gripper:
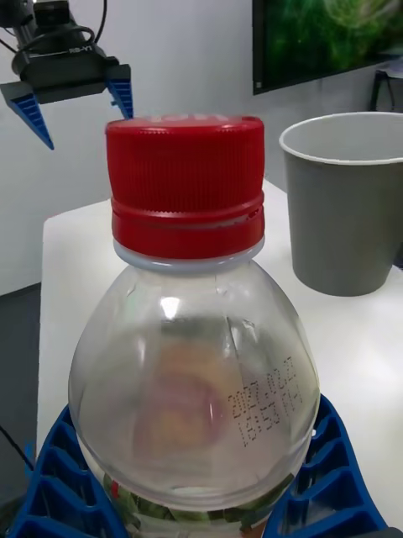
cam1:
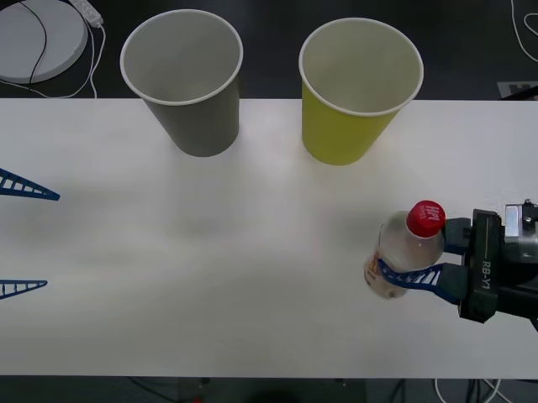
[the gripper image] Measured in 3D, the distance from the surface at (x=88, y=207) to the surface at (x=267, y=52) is 101 cm.
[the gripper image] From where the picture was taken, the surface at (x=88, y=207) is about 94 cm away.
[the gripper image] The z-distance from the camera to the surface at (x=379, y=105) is 213 cm.
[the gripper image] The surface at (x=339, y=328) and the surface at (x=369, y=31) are 159 cm apart.
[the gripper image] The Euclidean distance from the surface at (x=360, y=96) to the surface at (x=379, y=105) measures 14 cm.
